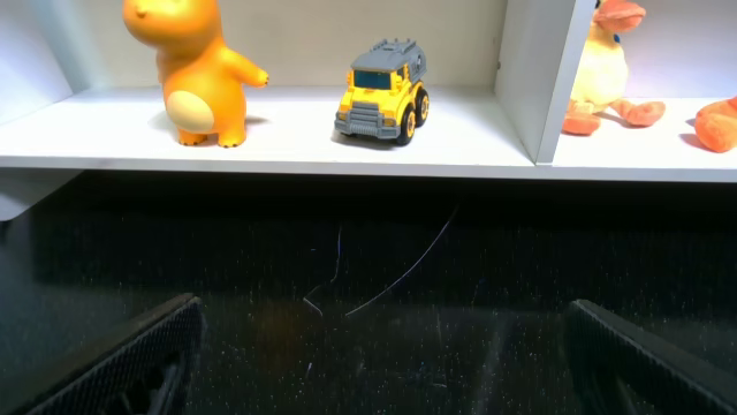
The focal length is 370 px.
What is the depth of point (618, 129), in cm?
33.2
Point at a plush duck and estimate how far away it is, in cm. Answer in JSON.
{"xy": [600, 84], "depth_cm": 32.1}
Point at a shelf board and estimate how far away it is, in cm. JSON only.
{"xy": [104, 130], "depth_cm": 37.3}
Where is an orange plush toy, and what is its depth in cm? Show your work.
Pixel: (717, 115)
Opposite edges: (716, 103), (716, 151)
Span in the image = 151 - 103 = 48 px
Actual span ≈ 3.7 cm
Depth = focal length · actual span / span in the image = 370 · 3.7 / 48 = 28.5 cm
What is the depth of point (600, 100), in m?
0.327
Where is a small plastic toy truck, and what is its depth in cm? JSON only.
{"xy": [385, 104], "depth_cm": 28.9}
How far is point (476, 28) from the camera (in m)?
0.419
